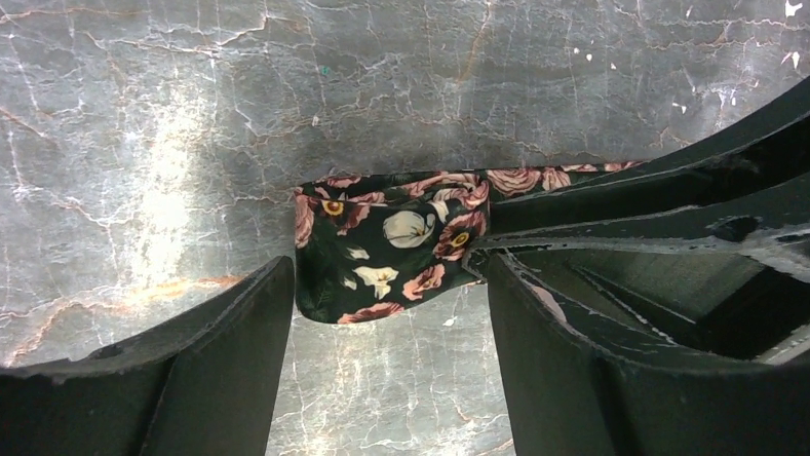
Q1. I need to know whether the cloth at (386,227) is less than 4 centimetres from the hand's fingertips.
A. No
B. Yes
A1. B.

